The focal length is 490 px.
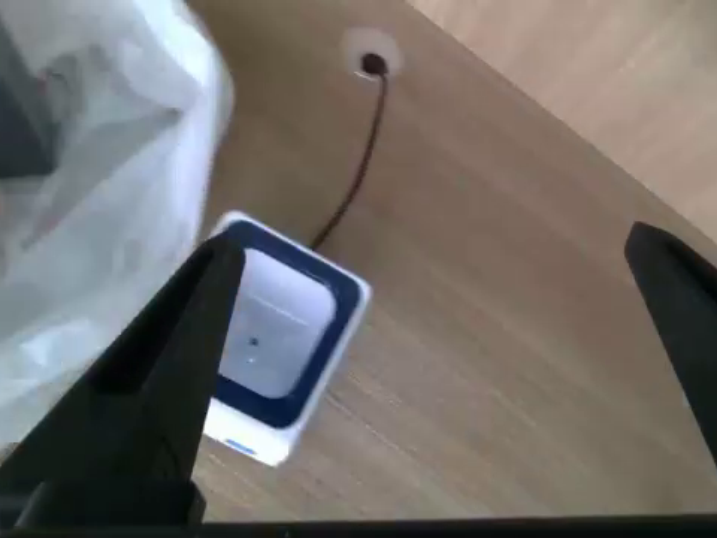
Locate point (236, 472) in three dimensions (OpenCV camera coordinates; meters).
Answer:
(-0.071, 0.119, 0.290)

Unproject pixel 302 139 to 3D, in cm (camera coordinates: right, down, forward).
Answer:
(-4.3, -10.1, 38.4)

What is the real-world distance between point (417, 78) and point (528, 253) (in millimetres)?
188

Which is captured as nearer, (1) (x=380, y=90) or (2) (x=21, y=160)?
(2) (x=21, y=160)

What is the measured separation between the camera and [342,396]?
32.1 centimetres

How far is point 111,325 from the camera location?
0.256 meters

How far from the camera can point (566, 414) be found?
1.191 ft

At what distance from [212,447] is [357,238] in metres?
0.171

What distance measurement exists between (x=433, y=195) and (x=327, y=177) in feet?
0.294

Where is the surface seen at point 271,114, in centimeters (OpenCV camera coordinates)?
(-6.8, -12.1, 38.5)

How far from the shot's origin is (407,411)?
12.98 inches

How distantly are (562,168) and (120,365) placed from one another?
1.437 feet

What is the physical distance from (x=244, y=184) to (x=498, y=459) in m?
0.264

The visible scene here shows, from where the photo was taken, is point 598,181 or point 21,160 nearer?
point 21,160

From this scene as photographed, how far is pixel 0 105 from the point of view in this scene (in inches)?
10.93

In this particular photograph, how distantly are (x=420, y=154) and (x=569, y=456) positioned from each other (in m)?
0.267

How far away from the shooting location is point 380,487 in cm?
30.7

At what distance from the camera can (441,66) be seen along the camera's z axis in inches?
17.47

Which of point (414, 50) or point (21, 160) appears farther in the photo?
point (414, 50)

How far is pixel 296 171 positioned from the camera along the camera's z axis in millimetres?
372

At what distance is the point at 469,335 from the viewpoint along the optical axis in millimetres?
364
